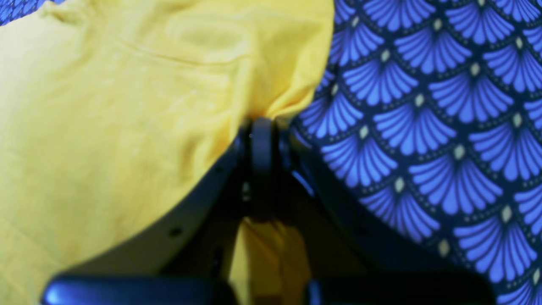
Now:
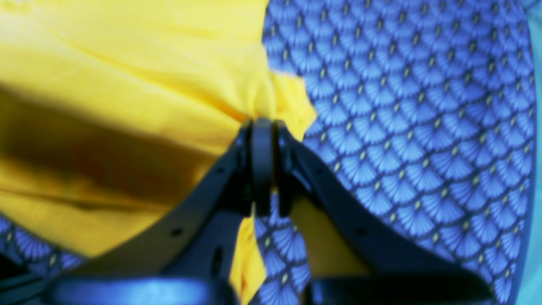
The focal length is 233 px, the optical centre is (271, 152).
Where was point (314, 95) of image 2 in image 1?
out of view
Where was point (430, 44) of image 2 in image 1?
out of view
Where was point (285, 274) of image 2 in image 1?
out of view
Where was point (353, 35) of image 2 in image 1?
out of view
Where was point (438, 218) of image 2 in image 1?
out of view
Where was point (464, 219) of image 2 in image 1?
out of view
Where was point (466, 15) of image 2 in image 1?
out of view
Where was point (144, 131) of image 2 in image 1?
out of view
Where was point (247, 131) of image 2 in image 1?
on the gripper
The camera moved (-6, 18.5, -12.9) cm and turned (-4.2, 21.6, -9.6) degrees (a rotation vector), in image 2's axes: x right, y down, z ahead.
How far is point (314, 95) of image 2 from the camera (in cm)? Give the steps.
Same point in image 1: out of view, so can't triangulate
Depth ~ 21.4 cm
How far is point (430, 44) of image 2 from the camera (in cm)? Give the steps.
Same point in image 1: out of view, so can't triangulate
Depth ~ 24.1 cm
